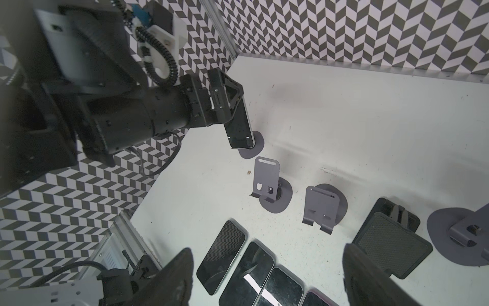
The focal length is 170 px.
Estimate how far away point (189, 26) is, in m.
0.59
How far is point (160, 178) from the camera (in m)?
0.59
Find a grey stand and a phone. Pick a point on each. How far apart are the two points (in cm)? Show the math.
Grey stand: pixel (457, 226), depth ≈ 23.8 cm
Phone: pixel (213, 269), depth ≈ 40.3 cm
Difference in the image plane ≈ 42.2 cm
Depth difference = 40.3 - 23.8 = 16.5 cm
Distance = √(difference in the image plane² + depth difference²) = √(42.2² + 16.5²) = 45.3 cm
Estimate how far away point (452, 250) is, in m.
0.27
